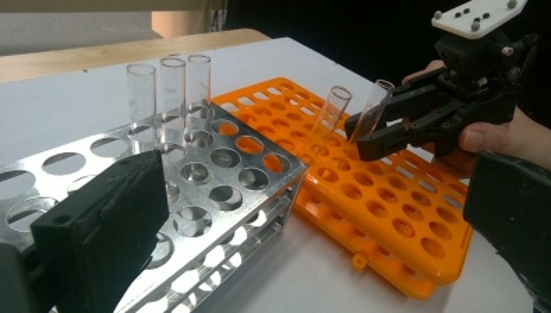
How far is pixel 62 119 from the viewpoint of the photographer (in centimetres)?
28.7

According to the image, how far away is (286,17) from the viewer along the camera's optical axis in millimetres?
1396

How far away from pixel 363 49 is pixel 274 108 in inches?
39.52

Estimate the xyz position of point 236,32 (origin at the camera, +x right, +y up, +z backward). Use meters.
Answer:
(-0.083, 0.262, -0.640)

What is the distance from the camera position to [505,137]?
0.232 meters

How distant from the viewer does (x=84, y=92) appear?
1.070 feet

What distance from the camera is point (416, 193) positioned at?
250mm

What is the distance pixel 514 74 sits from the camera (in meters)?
0.221

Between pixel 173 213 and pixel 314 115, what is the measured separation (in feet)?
0.647

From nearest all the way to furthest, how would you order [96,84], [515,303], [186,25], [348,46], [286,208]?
1. [286,208]
2. [515,303]
3. [96,84]
4. [348,46]
5. [186,25]

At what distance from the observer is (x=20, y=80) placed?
0.350 metres

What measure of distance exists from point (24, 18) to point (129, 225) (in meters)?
2.514

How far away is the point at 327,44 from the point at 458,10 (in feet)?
3.673

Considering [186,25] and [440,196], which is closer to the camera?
[440,196]

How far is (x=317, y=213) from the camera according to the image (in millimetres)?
245

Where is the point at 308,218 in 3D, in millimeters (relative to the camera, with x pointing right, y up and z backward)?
(29, -54, -265)

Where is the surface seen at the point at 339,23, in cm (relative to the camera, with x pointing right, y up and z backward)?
(26.2, 54.3, -121.8)

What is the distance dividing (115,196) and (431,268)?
196 mm

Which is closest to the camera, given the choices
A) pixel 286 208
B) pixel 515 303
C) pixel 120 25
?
pixel 286 208

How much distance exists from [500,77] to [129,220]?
0.271 meters

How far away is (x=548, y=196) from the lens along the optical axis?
0.211ft

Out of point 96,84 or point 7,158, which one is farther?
point 96,84
